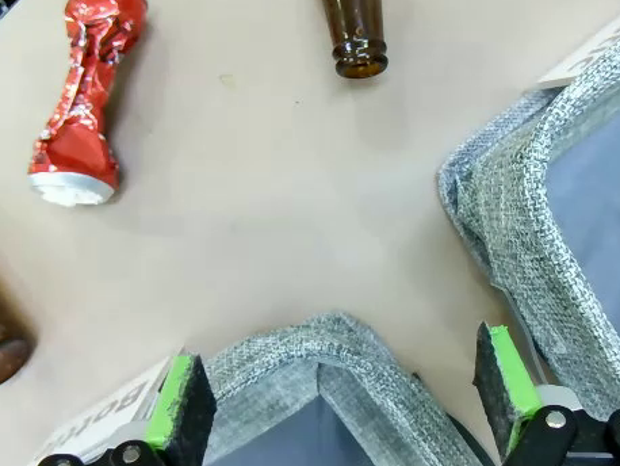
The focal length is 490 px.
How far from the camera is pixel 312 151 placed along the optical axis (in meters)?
0.258

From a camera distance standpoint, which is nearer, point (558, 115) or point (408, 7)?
point (558, 115)

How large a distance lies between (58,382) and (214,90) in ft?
0.675

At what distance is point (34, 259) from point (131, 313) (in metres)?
0.082

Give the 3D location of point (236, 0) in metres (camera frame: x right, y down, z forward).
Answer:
(-0.045, -0.140, 0.273)

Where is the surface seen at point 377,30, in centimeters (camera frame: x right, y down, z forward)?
(3.3, -9.9, 22.5)

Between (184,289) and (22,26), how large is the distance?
0.239 metres

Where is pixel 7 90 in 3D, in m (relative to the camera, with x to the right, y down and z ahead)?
(-0.219, -0.102, 0.298)

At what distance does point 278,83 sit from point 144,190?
0.098 meters

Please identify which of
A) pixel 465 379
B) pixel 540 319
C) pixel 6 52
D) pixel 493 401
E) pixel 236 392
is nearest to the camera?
pixel 493 401

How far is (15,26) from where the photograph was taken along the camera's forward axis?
11.92 inches

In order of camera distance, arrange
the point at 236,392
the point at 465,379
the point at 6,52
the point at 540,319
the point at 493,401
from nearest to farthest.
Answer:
the point at 493,401 < the point at 540,319 < the point at 236,392 < the point at 465,379 < the point at 6,52

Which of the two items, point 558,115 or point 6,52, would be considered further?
point 6,52

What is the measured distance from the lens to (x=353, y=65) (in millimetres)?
227

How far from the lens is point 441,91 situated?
24.9 centimetres

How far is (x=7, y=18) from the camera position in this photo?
0.306 metres

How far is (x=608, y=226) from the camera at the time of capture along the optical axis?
223 millimetres

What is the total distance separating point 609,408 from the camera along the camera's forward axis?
14.1 centimetres

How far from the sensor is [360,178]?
0.831ft

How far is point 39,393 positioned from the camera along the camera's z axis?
277mm

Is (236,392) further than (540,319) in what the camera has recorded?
Yes

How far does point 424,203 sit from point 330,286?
2.52 inches

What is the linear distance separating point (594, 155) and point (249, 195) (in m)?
0.187
